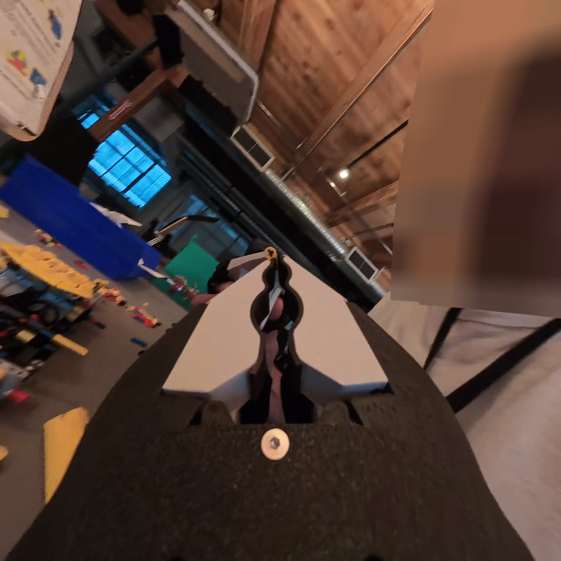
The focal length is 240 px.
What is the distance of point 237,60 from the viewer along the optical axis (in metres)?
0.67

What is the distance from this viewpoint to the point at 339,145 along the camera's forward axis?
3386 mm

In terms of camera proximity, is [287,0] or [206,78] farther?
[287,0]

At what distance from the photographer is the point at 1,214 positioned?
1.314 ft

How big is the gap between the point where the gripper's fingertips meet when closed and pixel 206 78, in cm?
97.0

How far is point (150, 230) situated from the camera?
10.250 ft

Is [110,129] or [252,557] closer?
[252,557]

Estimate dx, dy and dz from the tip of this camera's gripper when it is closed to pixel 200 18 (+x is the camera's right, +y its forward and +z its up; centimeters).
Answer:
(-21.8, 48.8, 69.9)

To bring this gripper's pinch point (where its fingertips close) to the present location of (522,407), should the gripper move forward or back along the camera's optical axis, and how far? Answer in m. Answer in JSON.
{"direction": "forward", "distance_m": 0.056}

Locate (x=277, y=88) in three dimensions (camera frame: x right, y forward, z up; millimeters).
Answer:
(-43, 3299, 2697)

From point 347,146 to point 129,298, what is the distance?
142.45 inches

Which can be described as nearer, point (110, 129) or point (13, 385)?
point (13, 385)

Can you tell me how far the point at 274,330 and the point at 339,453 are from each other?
22.0 centimetres

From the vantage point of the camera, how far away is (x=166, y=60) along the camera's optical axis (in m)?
0.76

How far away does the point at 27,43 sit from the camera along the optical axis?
1.190 feet

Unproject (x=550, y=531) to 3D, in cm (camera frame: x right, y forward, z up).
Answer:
(18.1, 15.8, -16.8)

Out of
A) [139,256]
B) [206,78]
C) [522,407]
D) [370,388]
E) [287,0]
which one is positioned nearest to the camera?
[370,388]

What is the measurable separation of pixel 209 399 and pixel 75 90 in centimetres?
667.7

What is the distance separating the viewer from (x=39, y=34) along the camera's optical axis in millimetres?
374

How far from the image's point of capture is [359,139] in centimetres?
309.9

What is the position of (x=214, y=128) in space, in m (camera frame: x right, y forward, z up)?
(-0.997, 3.561, 2.306)

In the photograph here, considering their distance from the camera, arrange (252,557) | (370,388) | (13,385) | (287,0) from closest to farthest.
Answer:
(252,557)
(370,388)
(13,385)
(287,0)

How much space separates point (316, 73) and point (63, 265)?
3.58 m

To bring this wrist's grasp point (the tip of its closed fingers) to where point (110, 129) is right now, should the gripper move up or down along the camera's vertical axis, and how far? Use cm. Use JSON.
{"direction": "up", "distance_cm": 235.8}

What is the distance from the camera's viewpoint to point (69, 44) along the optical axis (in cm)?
43.4

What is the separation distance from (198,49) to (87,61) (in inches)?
221.75

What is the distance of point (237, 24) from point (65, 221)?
394.6 centimetres
